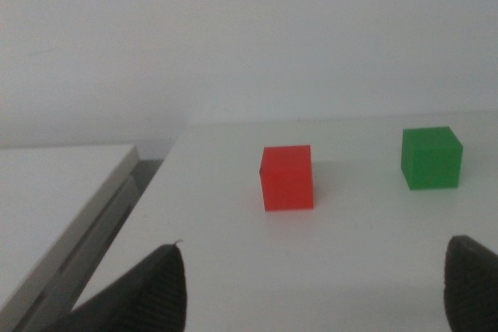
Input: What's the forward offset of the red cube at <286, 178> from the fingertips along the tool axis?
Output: ~28.9 centimetres
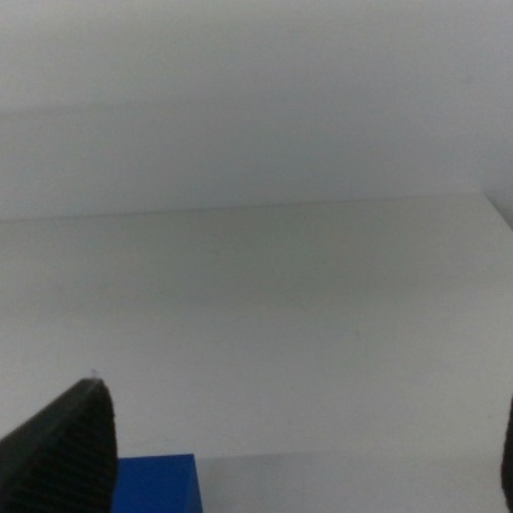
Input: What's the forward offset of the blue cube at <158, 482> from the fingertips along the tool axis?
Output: ~12.4 centimetres
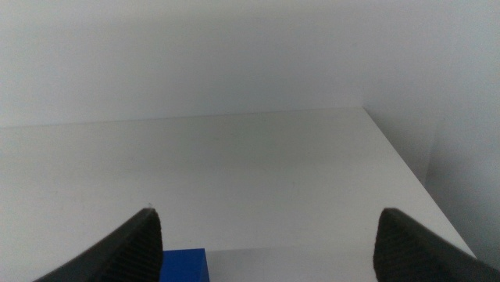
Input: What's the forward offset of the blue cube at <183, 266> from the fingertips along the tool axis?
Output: ~12.3 centimetres
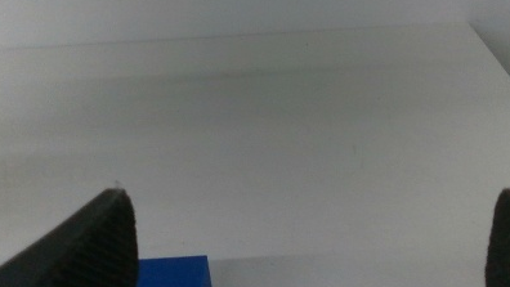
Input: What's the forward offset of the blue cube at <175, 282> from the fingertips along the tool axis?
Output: ~12.5 centimetres
